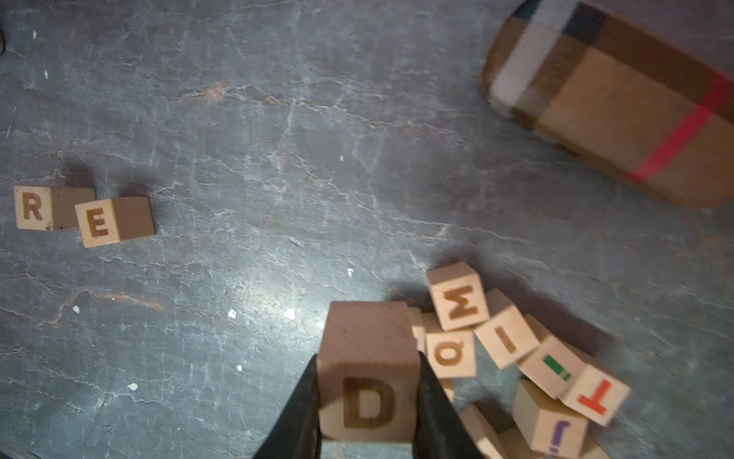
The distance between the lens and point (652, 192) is 15.7 centimetres.
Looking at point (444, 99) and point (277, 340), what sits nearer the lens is point (444, 99).
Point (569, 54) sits 14.0 centimetres from the camera.
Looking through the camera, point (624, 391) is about 16.1 centimetres away.
